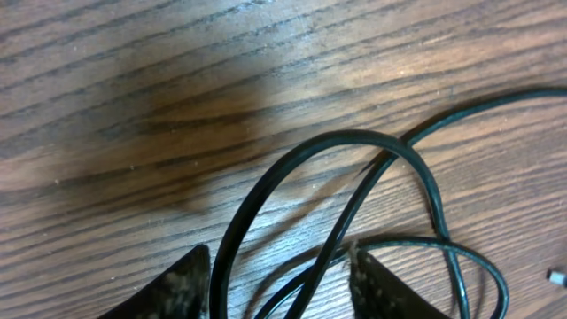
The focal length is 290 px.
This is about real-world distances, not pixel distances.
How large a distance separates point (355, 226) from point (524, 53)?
10.4 cm

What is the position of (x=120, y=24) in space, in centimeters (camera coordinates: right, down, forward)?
(-5.1, -4.2, 8.8)

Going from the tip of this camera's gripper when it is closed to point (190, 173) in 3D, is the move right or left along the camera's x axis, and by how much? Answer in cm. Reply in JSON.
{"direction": "left", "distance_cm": 3.4}

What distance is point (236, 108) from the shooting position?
0.10 m

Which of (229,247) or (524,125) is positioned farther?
(524,125)

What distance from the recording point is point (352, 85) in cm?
11.0

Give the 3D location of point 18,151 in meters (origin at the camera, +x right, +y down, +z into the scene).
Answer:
(-0.086, -0.003, 0.092)

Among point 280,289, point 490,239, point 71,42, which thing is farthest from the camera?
point 490,239

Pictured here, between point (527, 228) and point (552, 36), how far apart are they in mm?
96

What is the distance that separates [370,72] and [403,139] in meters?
0.03

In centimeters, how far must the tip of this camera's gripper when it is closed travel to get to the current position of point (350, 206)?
4.0

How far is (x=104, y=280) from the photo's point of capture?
0.362 ft

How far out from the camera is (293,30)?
0.327ft

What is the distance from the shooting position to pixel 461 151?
0.424 feet

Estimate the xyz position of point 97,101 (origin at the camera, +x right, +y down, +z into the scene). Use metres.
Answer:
(-0.061, -0.019, 0.093)

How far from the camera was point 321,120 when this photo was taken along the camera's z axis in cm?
11.1

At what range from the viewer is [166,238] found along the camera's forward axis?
0.11 meters

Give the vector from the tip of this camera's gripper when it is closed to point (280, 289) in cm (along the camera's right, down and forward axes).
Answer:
(-0.1, 2.4, 3.3)

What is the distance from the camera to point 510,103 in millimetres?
128

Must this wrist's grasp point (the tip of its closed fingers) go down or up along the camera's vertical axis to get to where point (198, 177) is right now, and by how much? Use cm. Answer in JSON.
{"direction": "up", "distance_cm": 2.7}

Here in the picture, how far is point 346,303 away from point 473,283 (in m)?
0.07

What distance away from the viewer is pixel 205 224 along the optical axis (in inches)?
4.44

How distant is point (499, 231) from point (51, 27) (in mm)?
207

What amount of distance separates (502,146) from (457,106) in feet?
0.11

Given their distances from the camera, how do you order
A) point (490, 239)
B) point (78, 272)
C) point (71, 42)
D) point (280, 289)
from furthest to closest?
point (490, 239) > point (280, 289) > point (78, 272) > point (71, 42)

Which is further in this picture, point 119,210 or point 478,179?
point 478,179
